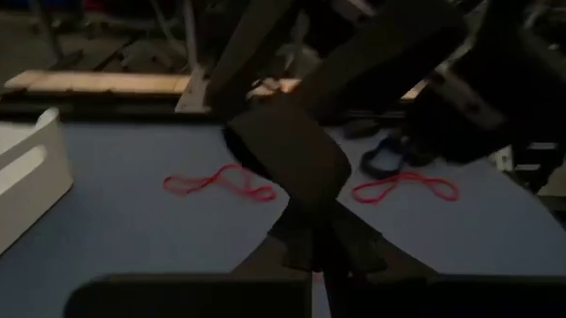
Looking at this photo, what's the depth of the surface at (194,237)?
roughly 289 mm

Estimate the distance between the camera and the surface at (54,202).
roughly 316 mm

Distance of the surface at (208,53) from the lens?
roughly 413 mm

Could you estimate how far the surface at (131,45) is from the camera?
roughly 3227 mm

How far back from the lens is the surface at (65,301)?
roughly 234 mm

I want to know how far the surface at (81,0) is from the camera.
roughly 3258 mm

What's the spatial distance between the surface at (54,202) and the surface at (81,0)?
roughly 3888 mm

What's the camera depth reading for the surface at (322,157)?
roughly 86 mm

